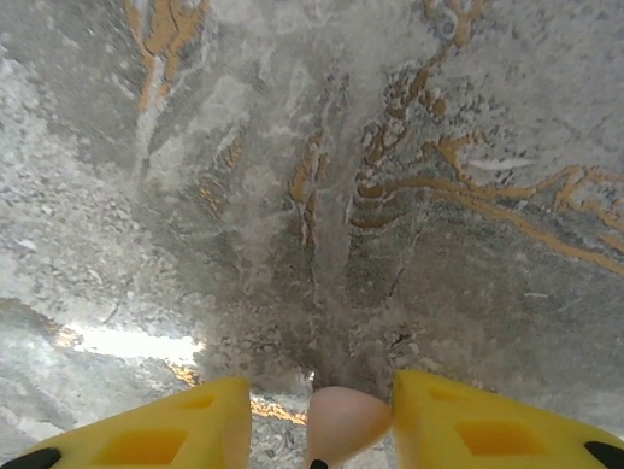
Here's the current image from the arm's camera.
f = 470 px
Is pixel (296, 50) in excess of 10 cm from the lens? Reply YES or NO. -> NO.
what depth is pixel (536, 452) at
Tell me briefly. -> In this image, the depth of pixel (536, 452) is roughly 6.6 cm.
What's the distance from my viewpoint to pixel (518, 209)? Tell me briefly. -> From where the picture was taken, pixel (518, 209) is about 8.4 cm away.
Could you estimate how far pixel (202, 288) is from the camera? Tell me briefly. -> The z-distance from the camera to pixel (202, 288) is 9.6 cm.
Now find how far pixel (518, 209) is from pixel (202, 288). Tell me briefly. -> A string stretched from pixel (202, 288) to pixel (518, 209) would measure 6.2 cm.
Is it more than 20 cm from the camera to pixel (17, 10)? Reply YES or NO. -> NO.
